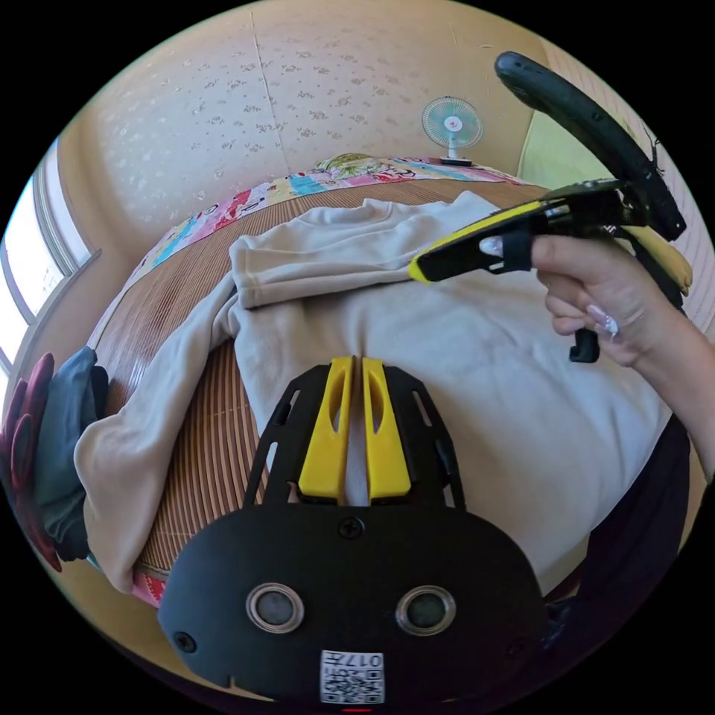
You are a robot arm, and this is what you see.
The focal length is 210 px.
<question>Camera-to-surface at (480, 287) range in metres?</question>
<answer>Around 0.265 meters.</answer>
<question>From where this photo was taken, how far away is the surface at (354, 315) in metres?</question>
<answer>Around 0.250 meters.</answer>
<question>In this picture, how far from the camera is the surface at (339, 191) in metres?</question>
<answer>Around 0.727 meters.</answer>
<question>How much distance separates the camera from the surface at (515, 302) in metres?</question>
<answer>Around 0.247 meters.</answer>
